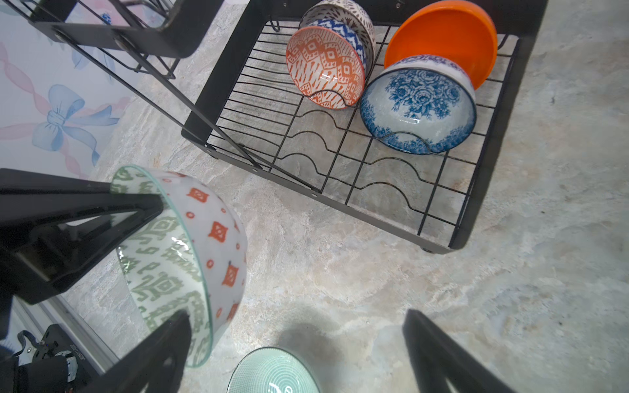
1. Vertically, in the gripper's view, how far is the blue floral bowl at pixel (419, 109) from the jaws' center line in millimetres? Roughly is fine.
56 mm up
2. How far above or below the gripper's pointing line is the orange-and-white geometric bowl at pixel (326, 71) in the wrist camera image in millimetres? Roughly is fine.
97 mm up
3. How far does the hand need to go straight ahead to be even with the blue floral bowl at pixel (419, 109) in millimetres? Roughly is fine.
234 mm
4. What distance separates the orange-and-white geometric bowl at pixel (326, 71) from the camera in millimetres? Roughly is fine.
347 mm
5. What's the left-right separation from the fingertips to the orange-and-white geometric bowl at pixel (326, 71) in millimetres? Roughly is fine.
38 mm right
